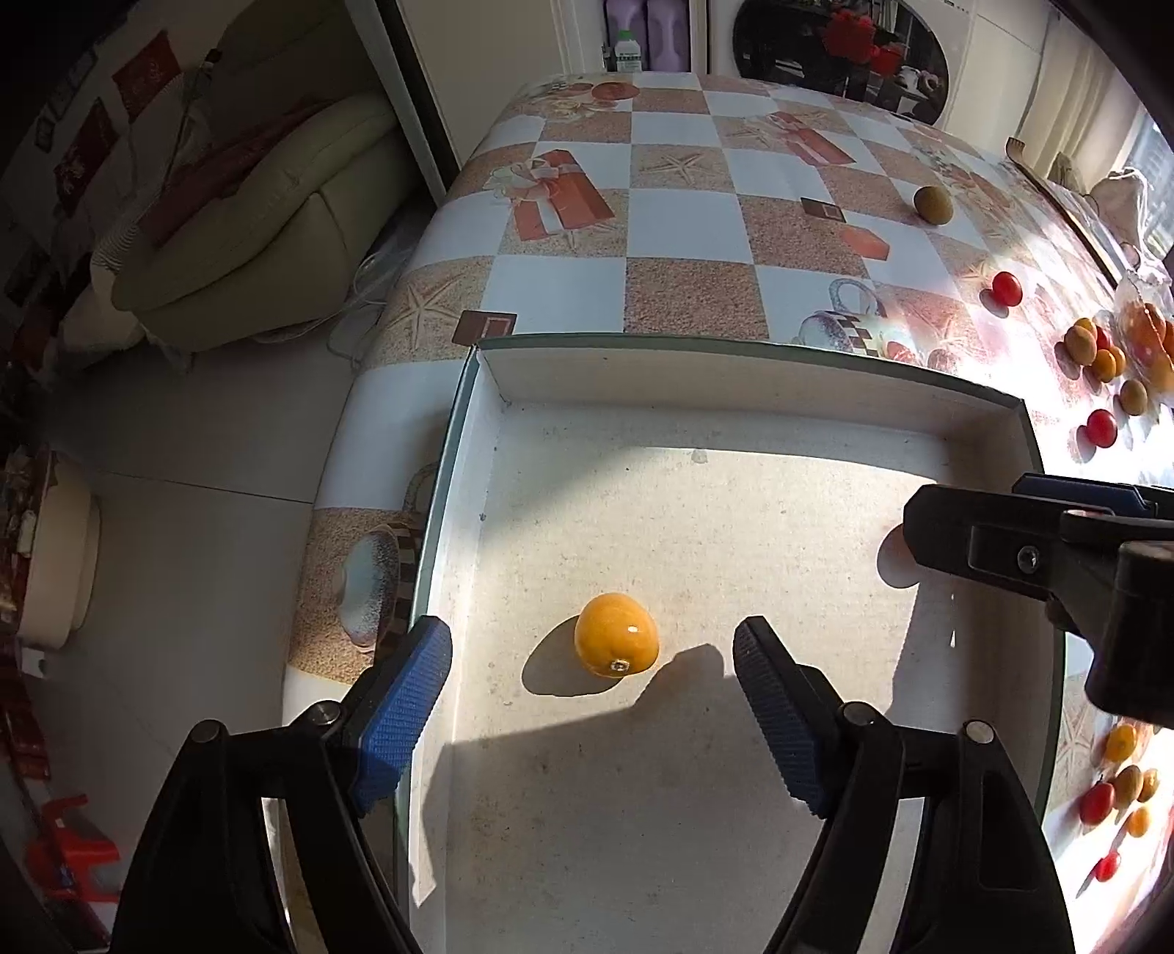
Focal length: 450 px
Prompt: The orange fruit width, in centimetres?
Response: 2 cm.

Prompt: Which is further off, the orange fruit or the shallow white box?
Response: The shallow white box.

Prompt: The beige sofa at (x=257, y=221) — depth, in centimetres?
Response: 55 cm.

